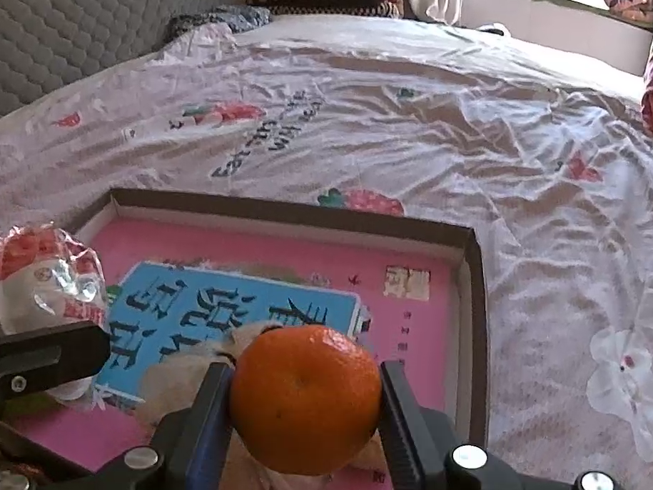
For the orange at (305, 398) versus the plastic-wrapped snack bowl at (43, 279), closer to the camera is the orange.
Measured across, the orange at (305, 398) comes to 3.7 cm.
